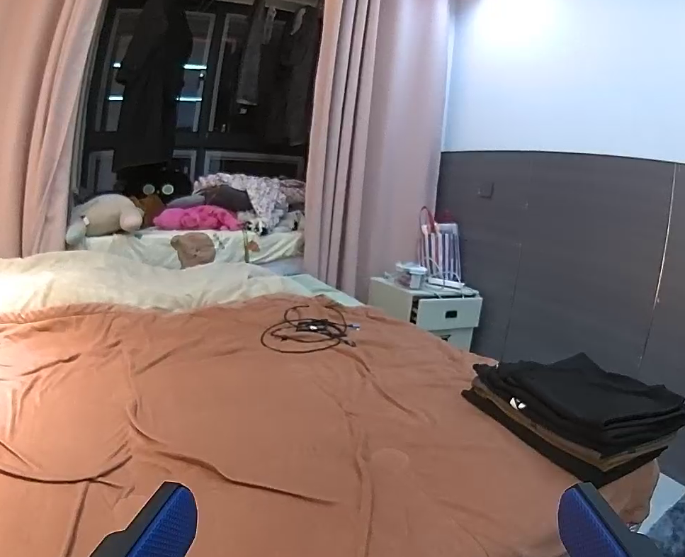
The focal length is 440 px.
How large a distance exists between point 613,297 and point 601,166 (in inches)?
19.86

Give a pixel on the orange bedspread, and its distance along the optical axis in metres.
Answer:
(229,424), 0.660 metres

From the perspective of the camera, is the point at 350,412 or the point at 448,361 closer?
the point at 350,412

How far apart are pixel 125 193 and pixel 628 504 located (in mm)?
2439

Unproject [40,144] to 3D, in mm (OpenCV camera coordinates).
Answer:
(-1161, -571, 1345)

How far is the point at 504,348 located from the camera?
6.170ft

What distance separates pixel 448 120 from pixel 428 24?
1.760 feet

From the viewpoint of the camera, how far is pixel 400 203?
6.730 ft

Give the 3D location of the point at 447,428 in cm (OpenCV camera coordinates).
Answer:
(17.5, 24.8, 68.7)

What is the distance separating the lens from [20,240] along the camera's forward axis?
1439 mm

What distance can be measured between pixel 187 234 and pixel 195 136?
0.926m

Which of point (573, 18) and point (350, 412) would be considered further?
point (573, 18)

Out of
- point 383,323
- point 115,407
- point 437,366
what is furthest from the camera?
point 383,323

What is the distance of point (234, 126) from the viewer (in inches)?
98.16

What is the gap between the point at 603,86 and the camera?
138.8 centimetres

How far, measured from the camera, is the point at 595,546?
0.080 meters

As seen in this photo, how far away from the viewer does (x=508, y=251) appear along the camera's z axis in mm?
1849

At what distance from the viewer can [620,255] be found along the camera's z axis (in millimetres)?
1376
